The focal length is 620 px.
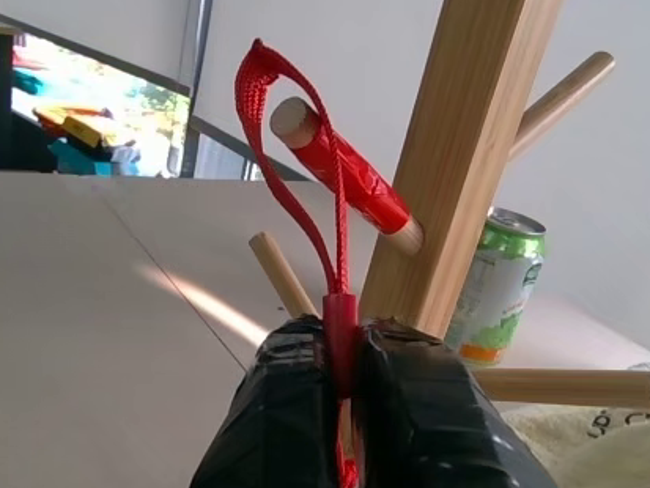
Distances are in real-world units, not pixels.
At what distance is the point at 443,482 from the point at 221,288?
1.430ft

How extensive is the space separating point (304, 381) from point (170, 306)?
1.268ft

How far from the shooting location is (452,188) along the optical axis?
0.145 meters

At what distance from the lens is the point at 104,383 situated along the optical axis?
34.0cm

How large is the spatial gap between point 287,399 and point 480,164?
0.093 m

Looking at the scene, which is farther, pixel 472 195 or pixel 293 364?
pixel 472 195

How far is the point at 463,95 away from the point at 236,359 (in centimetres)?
29.0

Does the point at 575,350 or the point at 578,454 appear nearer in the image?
the point at 578,454

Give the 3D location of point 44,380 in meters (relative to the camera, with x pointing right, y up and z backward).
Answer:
(-0.155, -0.075, -0.328)

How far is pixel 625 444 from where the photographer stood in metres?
0.331

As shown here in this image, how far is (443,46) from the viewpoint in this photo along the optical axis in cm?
14.9

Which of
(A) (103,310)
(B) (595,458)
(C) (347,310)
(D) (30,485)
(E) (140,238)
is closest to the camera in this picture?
(C) (347,310)

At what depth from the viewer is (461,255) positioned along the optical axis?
0.155m

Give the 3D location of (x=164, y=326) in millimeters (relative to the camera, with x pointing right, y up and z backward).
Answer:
(-109, -56, -413)

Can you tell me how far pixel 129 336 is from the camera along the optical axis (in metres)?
0.391

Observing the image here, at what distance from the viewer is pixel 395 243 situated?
0.486 feet

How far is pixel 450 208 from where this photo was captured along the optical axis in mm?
146
